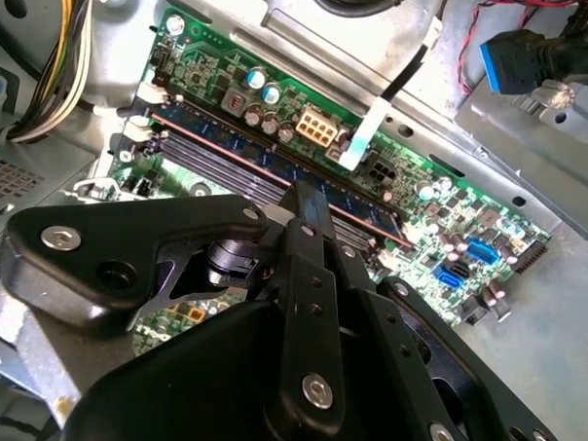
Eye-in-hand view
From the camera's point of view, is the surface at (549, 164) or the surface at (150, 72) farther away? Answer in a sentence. That would be the surface at (150, 72).
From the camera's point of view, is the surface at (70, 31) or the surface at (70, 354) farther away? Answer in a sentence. That would be the surface at (70, 31).
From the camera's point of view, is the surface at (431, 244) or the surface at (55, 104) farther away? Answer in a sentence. That would be the surface at (431, 244).
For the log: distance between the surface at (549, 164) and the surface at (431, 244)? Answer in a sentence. That's roughly 10.6cm.
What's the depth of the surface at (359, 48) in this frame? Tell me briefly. 19.0cm, roughly.
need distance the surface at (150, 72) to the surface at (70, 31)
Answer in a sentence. My estimate is 3.8cm.
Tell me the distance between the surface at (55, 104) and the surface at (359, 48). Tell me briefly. Around 15.2cm.
